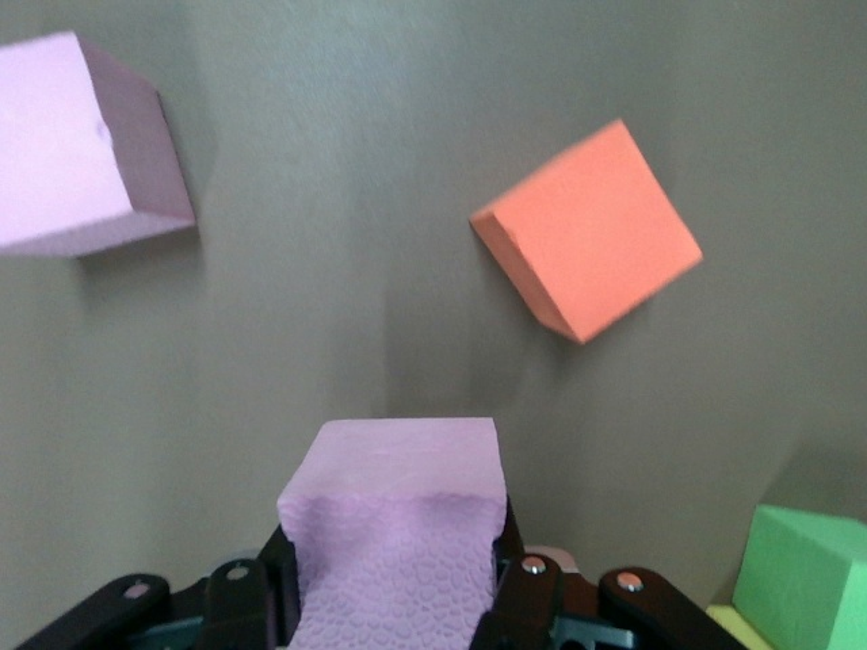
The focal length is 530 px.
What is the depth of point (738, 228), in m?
0.26
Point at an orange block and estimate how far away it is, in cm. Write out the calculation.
Pixel: (589, 230)
Edge pixels: (542, 167), (638, 304)
Span in the image = √((638 − 542)² + (304 − 167)²) = 167 px
True span ≈ 6.3 cm
Depth = focal length × true span / span in the image = 530 × 6.3 / 167 = 20.0 cm
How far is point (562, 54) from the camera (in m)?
0.24
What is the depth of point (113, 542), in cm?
26.1
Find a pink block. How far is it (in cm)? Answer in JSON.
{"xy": [393, 543], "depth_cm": 12.8}
